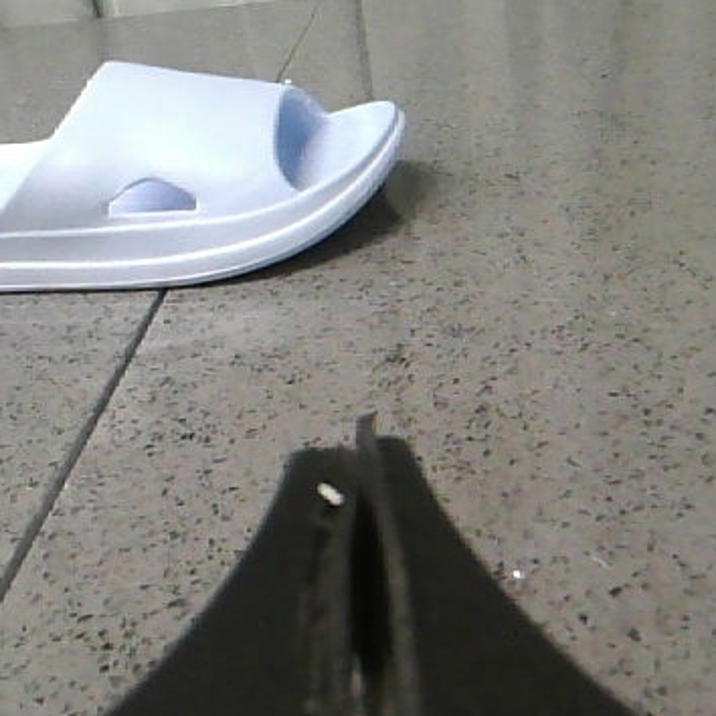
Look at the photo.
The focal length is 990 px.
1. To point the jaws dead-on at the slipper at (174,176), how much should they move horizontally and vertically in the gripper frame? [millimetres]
Left by 60 mm; down by 27 mm
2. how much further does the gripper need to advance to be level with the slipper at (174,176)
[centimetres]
23.6 cm
